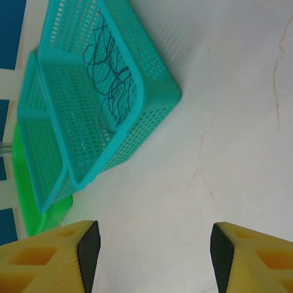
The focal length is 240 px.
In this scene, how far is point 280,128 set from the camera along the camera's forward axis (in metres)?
0.246

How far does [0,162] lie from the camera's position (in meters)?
0.903

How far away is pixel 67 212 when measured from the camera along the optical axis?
767 millimetres

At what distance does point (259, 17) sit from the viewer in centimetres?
25.4

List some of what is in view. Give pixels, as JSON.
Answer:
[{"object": "black cable", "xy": [111, 79]}]

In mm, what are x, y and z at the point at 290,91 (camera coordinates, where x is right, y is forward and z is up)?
(144, 236, 55)

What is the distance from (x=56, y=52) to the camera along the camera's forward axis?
536mm

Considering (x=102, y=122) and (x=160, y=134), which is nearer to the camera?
(x=160, y=134)

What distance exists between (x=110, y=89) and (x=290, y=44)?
0.343 metres

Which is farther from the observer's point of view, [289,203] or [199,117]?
[199,117]

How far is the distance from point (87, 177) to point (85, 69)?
0.986 feet

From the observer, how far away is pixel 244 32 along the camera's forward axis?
0.881 feet

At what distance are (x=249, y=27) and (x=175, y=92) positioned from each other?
0.386 ft

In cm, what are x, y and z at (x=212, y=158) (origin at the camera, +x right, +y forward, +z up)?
(8.8, 31.7, -1.7)

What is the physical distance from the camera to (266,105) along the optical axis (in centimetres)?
25.5

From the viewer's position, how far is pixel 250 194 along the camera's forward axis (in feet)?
0.913

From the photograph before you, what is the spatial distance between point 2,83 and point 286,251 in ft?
2.559

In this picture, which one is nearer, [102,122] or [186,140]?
[186,140]
